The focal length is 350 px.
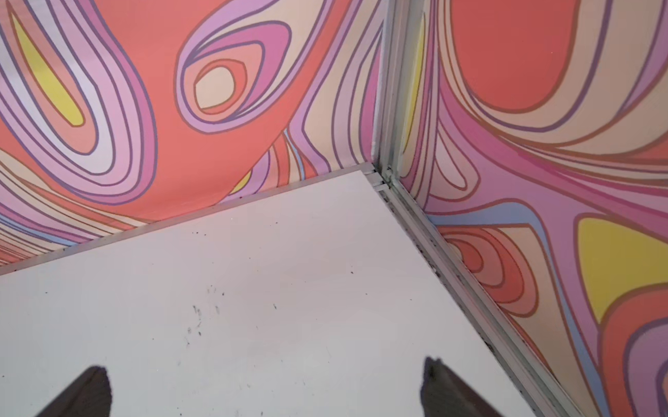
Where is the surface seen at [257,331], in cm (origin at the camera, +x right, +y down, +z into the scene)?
(-9.5, 13.8, 41.3)

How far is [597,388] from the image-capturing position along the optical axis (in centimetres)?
40.1

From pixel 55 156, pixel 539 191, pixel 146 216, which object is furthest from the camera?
pixel 146 216

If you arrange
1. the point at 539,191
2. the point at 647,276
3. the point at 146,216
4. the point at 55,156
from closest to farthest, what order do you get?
the point at 647,276 → the point at 539,191 → the point at 55,156 → the point at 146,216

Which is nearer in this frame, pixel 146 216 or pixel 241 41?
pixel 241 41

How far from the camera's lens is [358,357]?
40.2 cm

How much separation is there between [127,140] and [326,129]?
1.016 feet

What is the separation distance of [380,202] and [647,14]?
0.339 metres

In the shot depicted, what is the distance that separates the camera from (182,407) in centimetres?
35.4

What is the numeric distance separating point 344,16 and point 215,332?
0.420 meters

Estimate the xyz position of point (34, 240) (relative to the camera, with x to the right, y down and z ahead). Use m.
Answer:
(-0.483, 0.050, 0.475)

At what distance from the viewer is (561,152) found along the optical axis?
0.350 meters

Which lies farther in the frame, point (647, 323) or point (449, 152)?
point (449, 152)

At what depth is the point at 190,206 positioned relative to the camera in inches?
21.90

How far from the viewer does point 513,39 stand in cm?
35.9

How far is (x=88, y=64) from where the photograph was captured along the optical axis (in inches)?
14.55

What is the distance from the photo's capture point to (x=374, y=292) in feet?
1.493

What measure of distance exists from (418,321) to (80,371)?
400mm

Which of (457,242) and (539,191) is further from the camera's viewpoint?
(457,242)

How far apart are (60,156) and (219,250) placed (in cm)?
26.0

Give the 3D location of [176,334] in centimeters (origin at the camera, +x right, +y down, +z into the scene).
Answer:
(-19.6, 14.6, 40.5)

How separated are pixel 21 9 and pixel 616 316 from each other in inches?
25.35

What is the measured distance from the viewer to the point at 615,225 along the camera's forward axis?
32.9 cm
